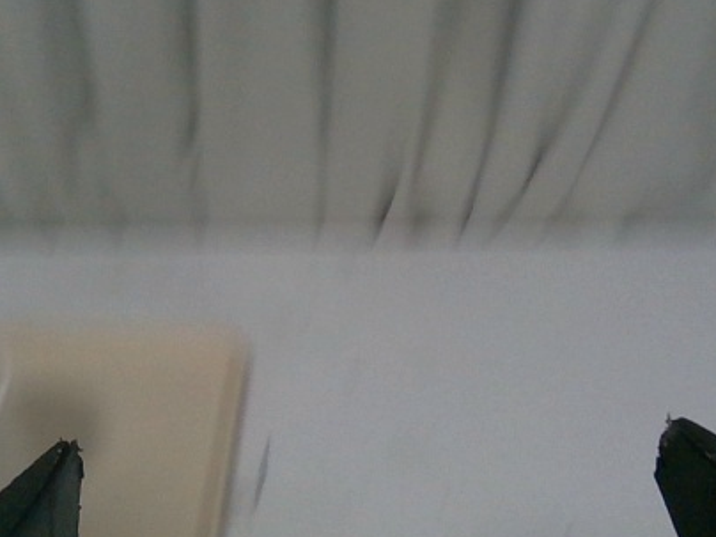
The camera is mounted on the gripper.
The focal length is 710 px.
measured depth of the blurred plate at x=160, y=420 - 422 mm
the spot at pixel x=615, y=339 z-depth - 507 mm
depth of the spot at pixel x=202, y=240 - 593 mm
